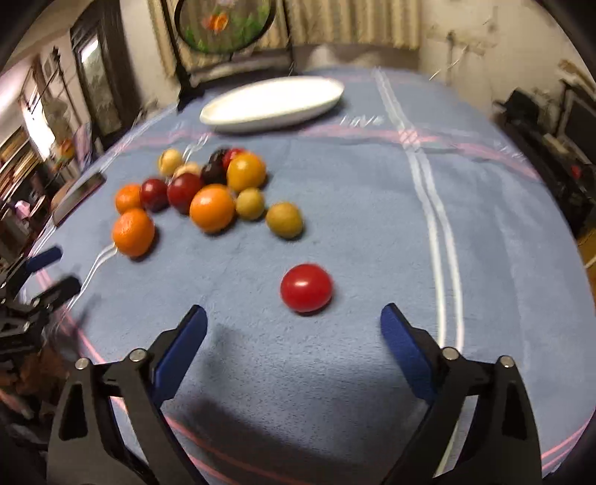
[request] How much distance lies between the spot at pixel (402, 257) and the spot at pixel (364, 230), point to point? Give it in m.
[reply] Approximately 0.036 metres
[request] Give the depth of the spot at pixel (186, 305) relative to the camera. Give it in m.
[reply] Approximately 0.145 metres
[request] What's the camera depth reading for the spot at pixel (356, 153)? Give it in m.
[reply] Approximately 0.236 metres
